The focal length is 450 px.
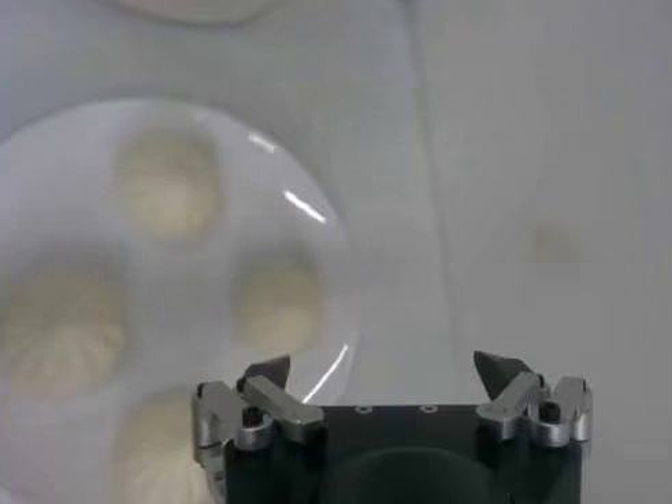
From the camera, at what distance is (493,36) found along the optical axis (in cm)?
46.9

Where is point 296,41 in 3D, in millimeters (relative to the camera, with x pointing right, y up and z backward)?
(-41, 219, -477)

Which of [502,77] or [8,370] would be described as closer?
[8,370]

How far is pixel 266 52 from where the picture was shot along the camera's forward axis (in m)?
0.456

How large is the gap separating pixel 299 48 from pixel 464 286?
31.9 cm

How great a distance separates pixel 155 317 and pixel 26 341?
0.268 feet

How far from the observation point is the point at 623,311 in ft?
1.207

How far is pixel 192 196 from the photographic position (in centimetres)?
38.6

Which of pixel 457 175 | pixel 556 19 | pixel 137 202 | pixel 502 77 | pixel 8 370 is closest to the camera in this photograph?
pixel 8 370

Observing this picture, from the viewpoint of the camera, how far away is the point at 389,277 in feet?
1.602

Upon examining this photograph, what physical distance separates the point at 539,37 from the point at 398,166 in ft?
0.627

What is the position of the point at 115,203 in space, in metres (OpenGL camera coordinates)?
(-0.168, 0.037, -0.355)

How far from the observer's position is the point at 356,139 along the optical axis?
49.7 cm

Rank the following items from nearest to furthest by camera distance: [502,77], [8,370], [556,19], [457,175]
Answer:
[8,370]
[556,19]
[502,77]
[457,175]

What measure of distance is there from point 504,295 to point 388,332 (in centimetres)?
13.1

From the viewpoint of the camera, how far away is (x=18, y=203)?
1.047 feet

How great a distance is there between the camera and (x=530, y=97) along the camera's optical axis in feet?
1.428

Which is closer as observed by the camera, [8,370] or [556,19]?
[8,370]

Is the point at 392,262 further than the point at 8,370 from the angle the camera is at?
Yes

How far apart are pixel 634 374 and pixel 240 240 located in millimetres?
357

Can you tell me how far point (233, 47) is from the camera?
0.437 metres

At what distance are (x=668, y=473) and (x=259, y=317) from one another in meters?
0.362

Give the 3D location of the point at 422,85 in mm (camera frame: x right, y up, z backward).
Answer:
(109, 209, -564)
